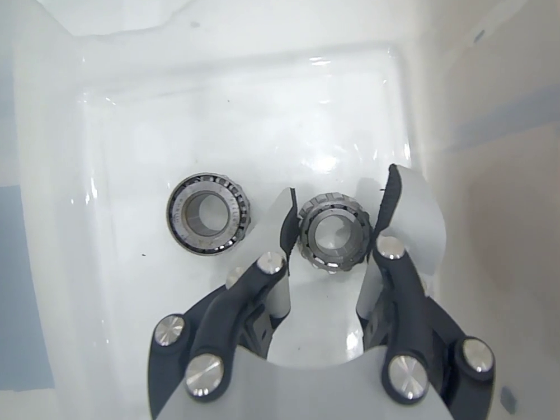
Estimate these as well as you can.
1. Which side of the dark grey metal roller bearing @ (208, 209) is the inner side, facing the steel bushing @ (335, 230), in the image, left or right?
Right
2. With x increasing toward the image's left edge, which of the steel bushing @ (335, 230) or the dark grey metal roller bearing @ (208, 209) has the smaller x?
The steel bushing
